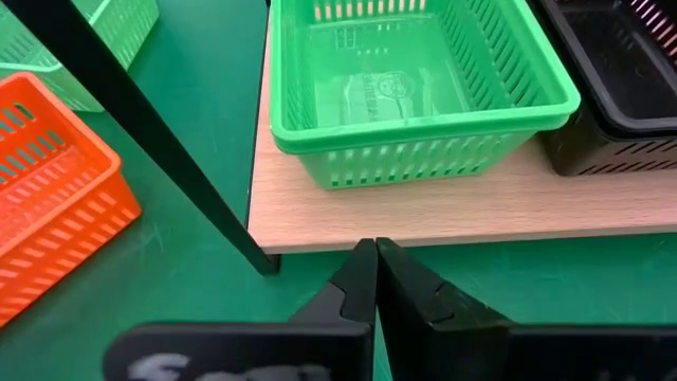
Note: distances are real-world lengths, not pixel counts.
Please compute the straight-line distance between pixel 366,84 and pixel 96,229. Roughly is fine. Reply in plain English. They're about 18 cm apart.
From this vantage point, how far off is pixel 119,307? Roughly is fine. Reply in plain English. The camera is 20 cm from pixel 119,307.
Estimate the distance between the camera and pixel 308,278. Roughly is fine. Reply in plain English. 20 cm.
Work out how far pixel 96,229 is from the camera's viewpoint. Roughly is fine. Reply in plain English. Close to 20 cm.
